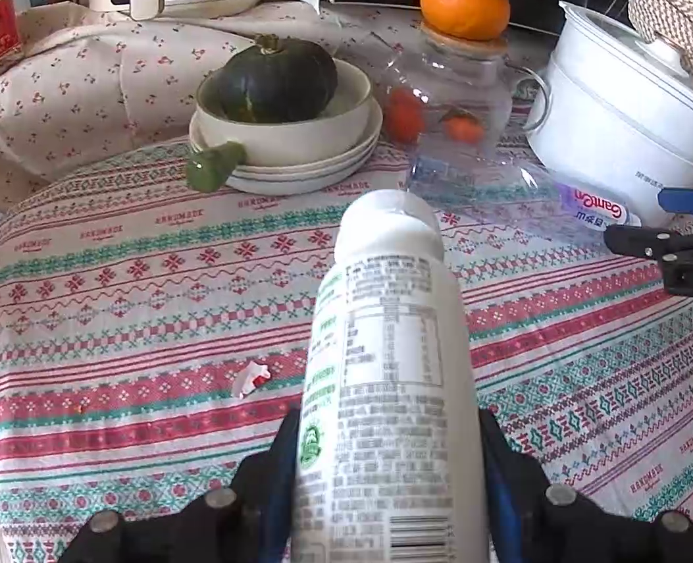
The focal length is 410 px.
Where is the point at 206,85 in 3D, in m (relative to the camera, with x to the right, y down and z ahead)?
(-0.121, -0.166, 0.301)

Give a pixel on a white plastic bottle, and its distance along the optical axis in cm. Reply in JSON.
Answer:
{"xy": [386, 452], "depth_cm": 8.3}

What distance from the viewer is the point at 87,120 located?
0.352 m

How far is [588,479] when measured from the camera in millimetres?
205

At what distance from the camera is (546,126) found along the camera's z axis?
1.191 feet

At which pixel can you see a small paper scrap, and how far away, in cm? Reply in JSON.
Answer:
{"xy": [253, 378], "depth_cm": 23.3}

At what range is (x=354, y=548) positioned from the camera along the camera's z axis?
0.070 meters

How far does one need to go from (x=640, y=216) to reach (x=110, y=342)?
0.479 m

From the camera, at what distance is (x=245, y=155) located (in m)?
0.284

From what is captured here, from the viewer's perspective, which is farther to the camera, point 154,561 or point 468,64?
point 468,64

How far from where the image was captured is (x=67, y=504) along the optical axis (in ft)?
0.544

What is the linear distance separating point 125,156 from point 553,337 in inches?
16.52

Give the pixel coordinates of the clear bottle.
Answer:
[511,195]

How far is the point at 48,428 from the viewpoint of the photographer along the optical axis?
190 mm

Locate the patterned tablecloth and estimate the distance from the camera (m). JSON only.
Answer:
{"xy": [143, 326], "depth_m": 0.245}

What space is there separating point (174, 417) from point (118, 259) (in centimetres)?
13.8

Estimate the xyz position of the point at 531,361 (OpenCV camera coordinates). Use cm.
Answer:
(12.9, 5.4, 25.8)

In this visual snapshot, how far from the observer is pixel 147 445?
0.199 meters

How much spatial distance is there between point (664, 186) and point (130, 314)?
0.468 m

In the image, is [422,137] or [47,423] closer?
[47,423]

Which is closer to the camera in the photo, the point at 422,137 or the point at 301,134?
the point at 301,134
